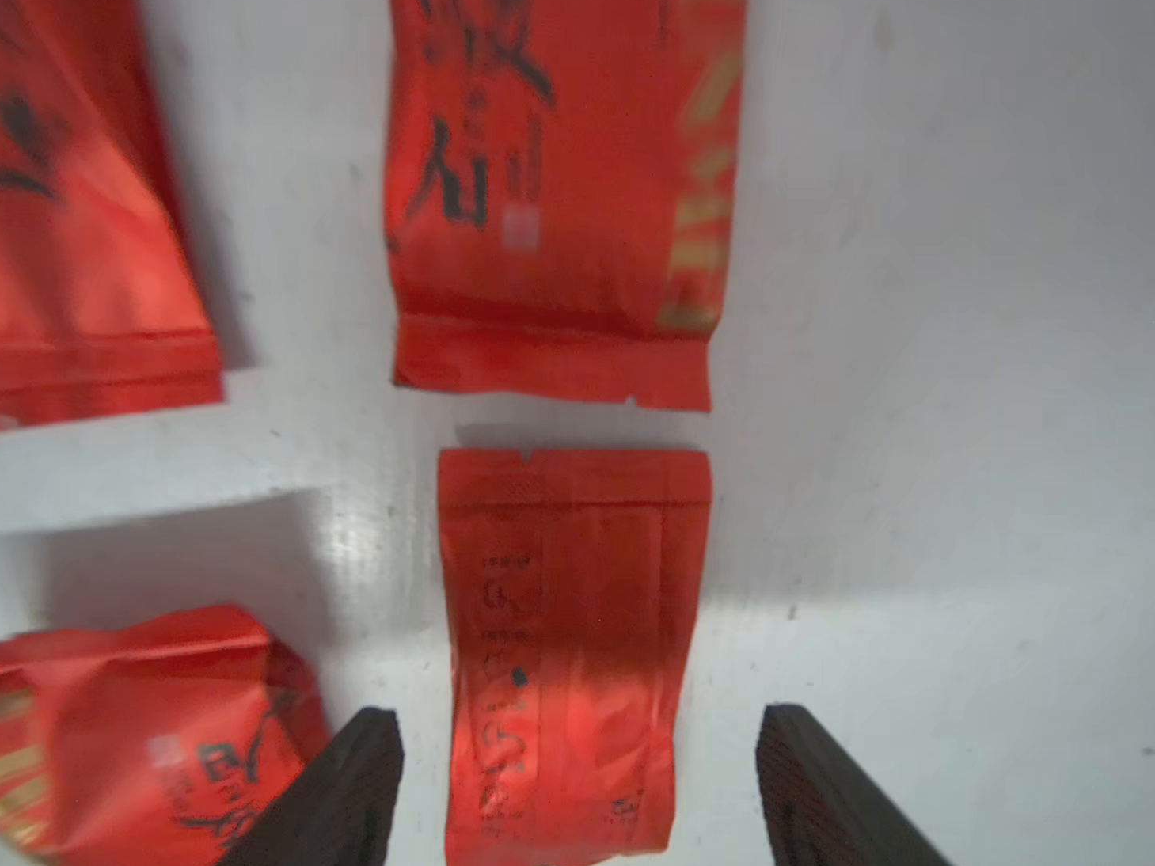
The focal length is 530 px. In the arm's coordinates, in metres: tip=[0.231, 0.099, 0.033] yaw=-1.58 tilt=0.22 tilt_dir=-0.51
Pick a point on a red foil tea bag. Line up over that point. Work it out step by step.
Red foil tea bag: at (570, 533)
Where the gripper would land: (553, 670)
Gap right in the picture ≈ 0.004 m
Gap up in the picture ≈ 0.026 m
Picture right, in the arm's axes = (cos(yaw), sin(yaw)) = (cos(-1.58), sin(-1.58)) = (-0.009, -1.000)
Picture up, in the arm's axes = (-sin(yaw), cos(yaw)) = (1.000, -0.009)
Move = gap right × picture right + gap up × picture up = 0.004 × (-0.009, -1.000) + 0.026 × (1.000, -0.009) = (0.026, -0.004) m
New position = tip + move = (0.231, 0.099) + (0.026, -0.004) = (0.257, 0.095) m
Length of the move = √(0.026² + (-0.004)²) = 0.026 m
Lined up to begin with (within 0.02 m)? 0.026 ≥ 0.02, so no
